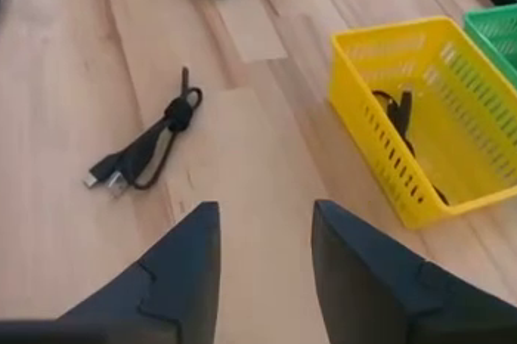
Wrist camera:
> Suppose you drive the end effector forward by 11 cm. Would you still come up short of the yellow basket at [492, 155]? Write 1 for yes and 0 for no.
1
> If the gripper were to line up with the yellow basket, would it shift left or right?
Right.
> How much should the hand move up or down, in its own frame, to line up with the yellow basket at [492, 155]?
Down by 8.1 cm.
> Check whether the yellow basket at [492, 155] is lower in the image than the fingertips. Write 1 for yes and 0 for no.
0.
